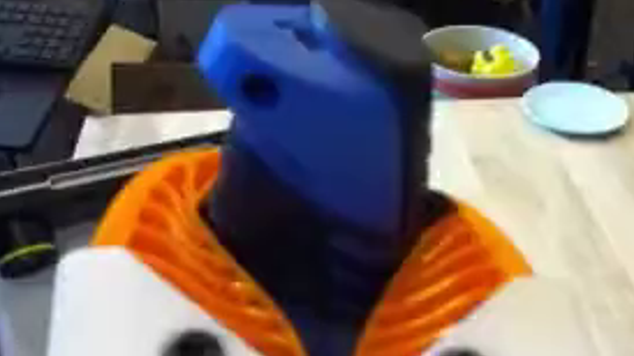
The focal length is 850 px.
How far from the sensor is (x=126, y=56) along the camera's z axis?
122.7 centimetres

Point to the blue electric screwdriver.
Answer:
[311,144]

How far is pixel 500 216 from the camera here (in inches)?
30.22

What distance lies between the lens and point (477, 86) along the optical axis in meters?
0.970

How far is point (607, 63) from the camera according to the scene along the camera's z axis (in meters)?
2.497

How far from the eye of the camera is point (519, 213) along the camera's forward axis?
76.8cm

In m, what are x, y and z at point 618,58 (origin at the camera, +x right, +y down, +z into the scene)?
(0.902, -0.357, 2.510)

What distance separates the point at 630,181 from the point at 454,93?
241mm

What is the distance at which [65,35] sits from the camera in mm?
1018

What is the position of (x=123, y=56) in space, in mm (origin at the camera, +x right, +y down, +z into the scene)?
(-281, -177, 1225)

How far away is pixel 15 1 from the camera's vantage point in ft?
3.476

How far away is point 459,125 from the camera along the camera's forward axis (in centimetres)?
89.7

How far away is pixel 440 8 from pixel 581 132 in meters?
1.503
